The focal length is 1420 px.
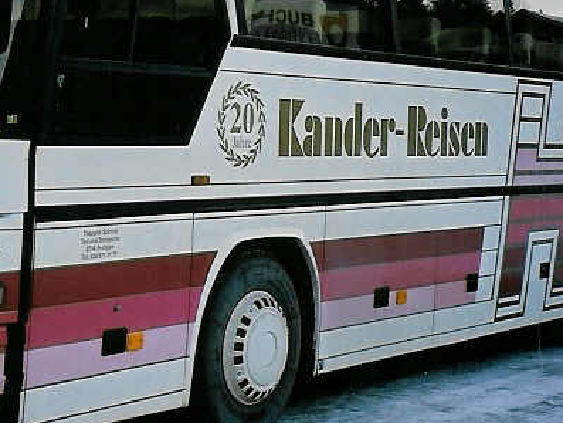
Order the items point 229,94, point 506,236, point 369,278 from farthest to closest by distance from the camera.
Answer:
point 506,236, point 369,278, point 229,94

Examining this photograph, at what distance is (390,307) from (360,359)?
0.45m

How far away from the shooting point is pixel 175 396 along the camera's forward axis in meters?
7.01

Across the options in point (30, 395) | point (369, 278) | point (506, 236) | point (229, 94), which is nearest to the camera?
point (30, 395)

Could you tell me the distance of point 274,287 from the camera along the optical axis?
778 centimetres

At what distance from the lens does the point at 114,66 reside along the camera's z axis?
649 cm

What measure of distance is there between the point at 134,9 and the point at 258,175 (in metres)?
1.33

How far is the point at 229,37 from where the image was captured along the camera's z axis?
7306 mm

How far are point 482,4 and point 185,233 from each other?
3.82 metres

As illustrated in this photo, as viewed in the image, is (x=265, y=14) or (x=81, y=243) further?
(x=265, y=14)

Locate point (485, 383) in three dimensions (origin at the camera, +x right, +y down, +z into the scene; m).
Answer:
(1.37, 1.16, 9.81)

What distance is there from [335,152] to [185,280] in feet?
5.31

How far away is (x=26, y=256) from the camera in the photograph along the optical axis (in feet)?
19.5

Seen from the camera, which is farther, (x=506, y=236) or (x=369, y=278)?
(x=506, y=236)

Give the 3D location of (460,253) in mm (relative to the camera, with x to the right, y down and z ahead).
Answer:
(1202, 279, 9775)

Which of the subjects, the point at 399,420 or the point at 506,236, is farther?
the point at 506,236

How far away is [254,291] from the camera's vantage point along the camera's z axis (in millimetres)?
7613

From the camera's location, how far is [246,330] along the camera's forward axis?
753cm

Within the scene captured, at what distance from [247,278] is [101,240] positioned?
1.34m

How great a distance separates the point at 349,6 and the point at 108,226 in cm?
260

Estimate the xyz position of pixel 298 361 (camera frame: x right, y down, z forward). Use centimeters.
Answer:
(9, 84, 812)

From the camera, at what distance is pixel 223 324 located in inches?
288

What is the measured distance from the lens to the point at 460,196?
383 inches
